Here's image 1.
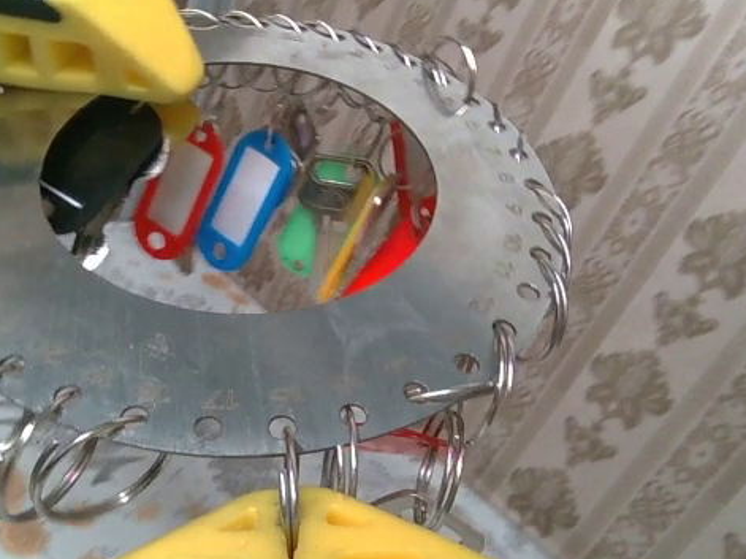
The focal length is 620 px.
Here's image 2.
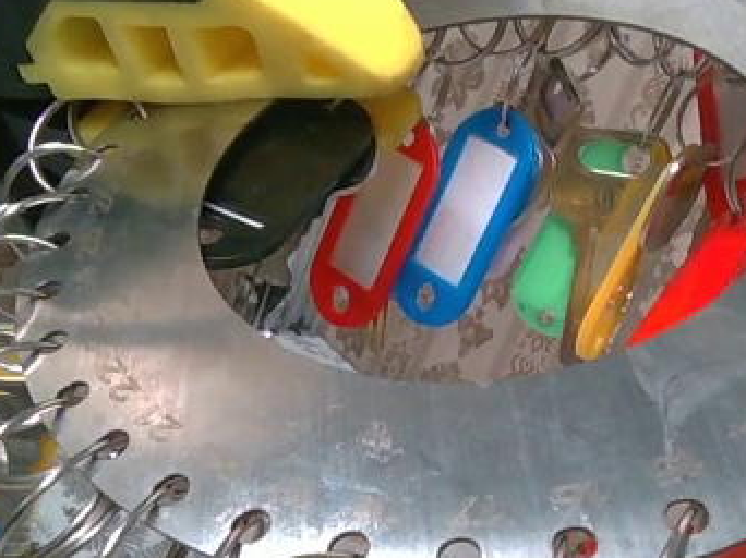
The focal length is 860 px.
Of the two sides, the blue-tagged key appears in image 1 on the left.
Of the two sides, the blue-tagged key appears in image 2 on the right.
